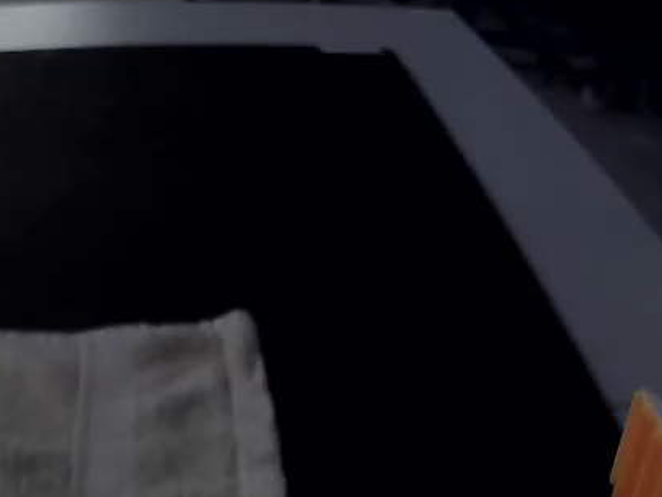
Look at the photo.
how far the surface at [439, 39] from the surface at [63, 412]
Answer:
Around 705 millimetres, point to point.
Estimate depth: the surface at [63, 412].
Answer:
It's roughly 383 millimetres from the lens.
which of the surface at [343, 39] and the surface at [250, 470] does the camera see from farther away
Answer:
Probably the surface at [343, 39].
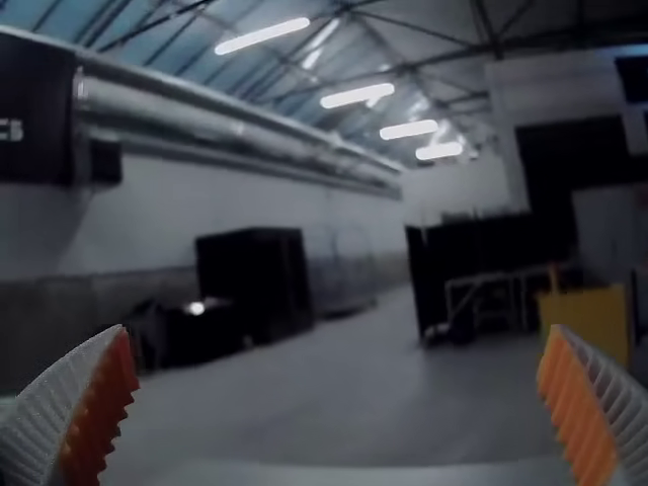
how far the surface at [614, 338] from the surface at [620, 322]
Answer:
Around 123 millimetres, point to point.
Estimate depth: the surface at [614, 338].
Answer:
It's roughly 3435 millimetres from the lens.
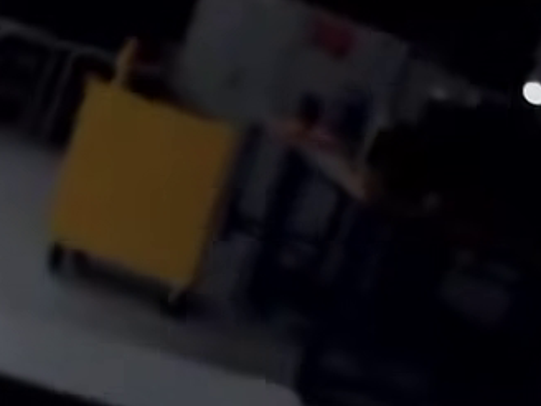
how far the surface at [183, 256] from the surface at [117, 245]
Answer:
Around 298 millimetres, point to point.
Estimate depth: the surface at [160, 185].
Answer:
It's roughly 3873 millimetres from the lens.
